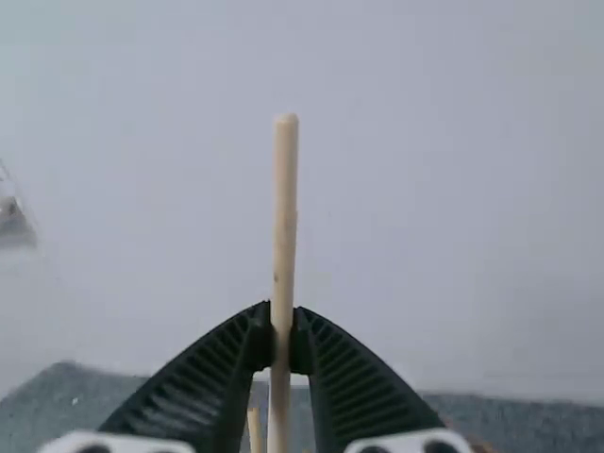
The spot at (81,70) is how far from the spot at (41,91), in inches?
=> I'd say 2.6 inches.
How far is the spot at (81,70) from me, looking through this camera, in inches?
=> It's 16.7 inches away.
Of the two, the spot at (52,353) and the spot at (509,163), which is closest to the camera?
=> Looks like the spot at (509,163).
